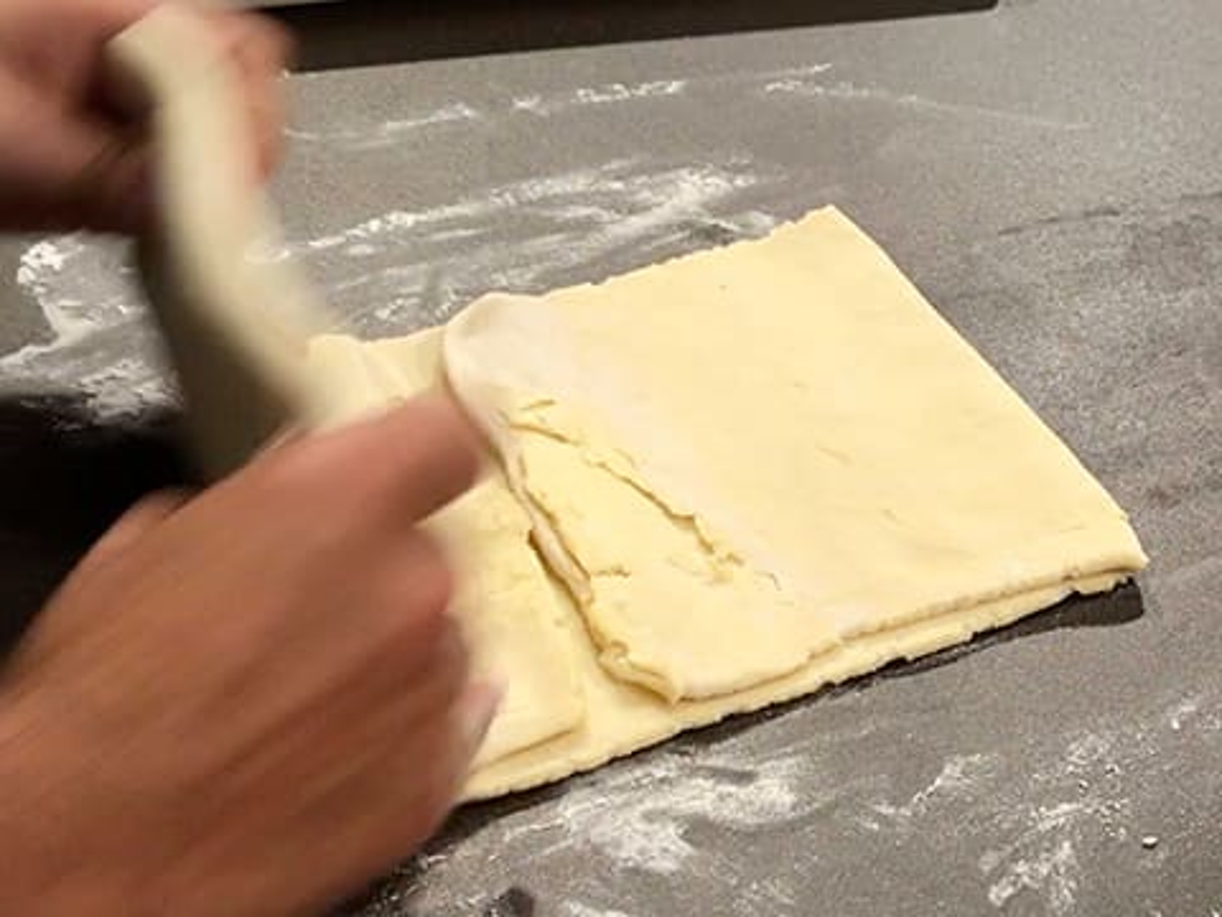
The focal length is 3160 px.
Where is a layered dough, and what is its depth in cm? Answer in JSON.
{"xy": [731, 492], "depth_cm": 122.1}
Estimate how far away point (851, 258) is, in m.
1.336
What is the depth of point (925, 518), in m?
1.221
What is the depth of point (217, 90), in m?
1.128
